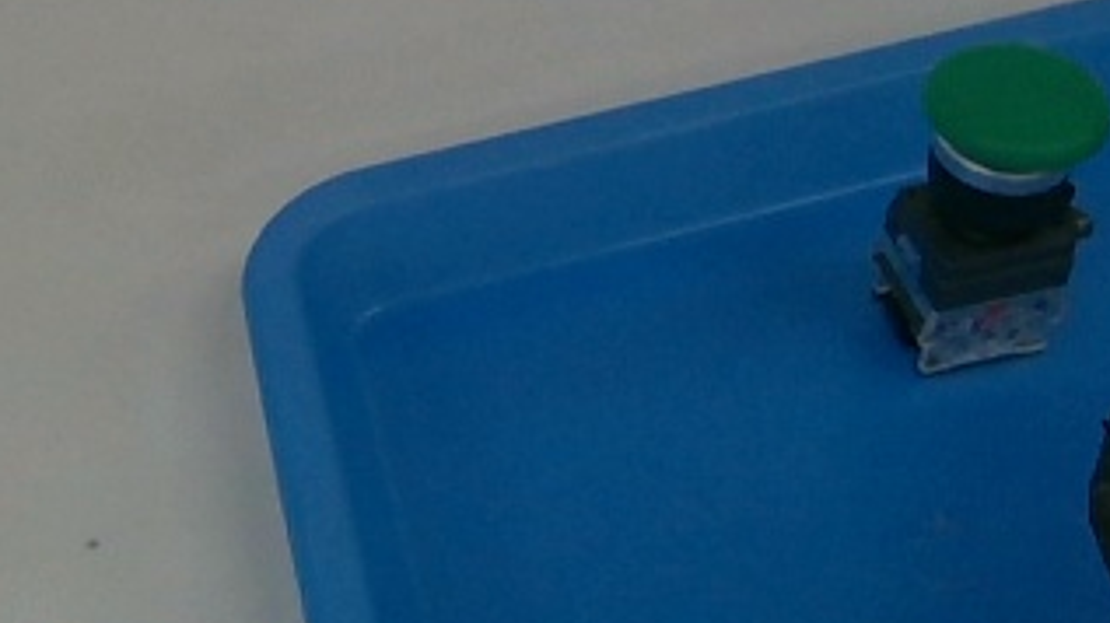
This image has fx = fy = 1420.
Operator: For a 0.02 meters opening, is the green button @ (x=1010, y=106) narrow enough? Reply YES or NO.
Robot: NO
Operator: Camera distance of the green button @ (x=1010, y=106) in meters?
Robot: Depth: 0.293 meters.
